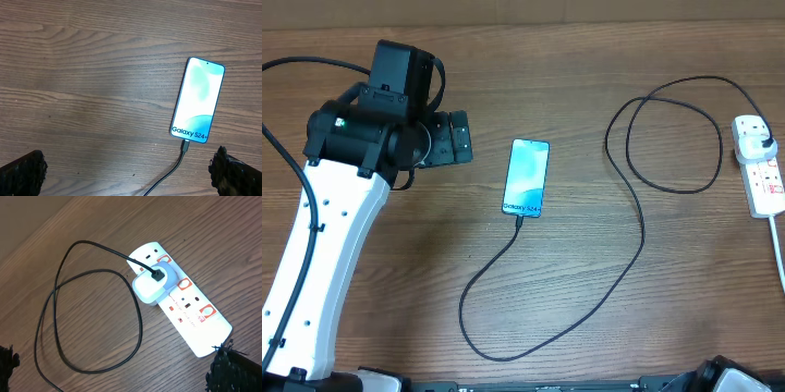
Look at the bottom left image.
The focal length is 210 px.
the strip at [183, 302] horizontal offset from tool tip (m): right by 0.105
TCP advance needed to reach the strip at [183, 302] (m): 0.206
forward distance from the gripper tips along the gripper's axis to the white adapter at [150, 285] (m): 0.215
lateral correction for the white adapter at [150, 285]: right
